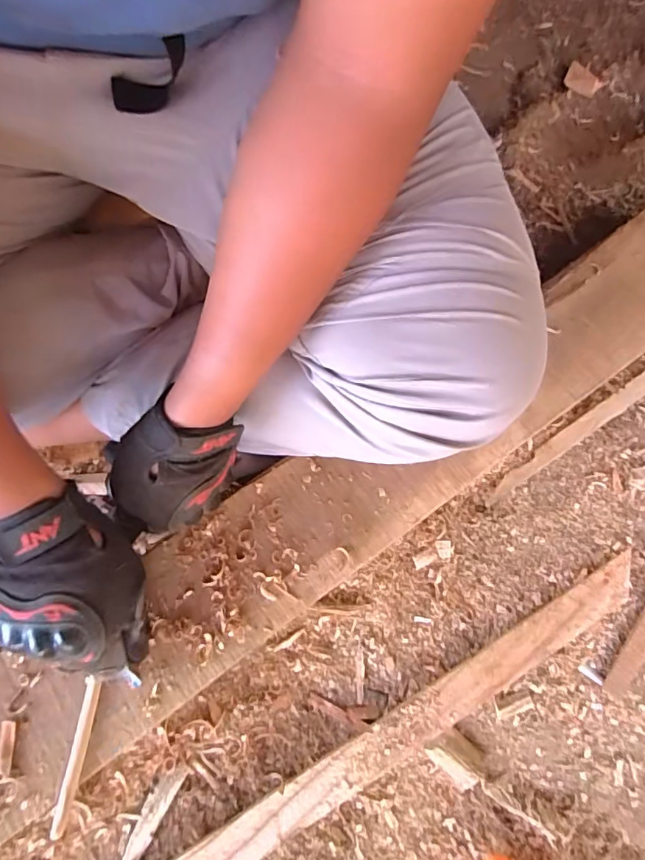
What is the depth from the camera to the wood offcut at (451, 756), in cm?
44.8
